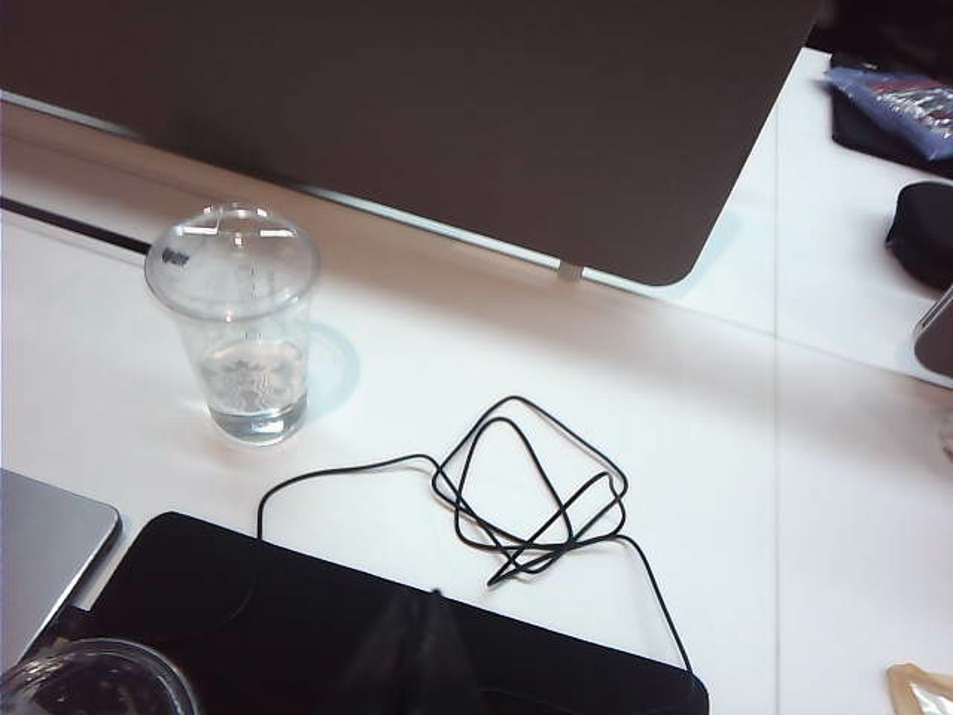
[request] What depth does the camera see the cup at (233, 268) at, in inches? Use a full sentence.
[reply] The distance between the lens and the cup at (233, 268) is 15.5 inches.
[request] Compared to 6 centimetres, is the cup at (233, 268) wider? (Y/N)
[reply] Y
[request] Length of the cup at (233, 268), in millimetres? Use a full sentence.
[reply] The longest visible dimension of the cup at (233, 268) is 153 millimetres.
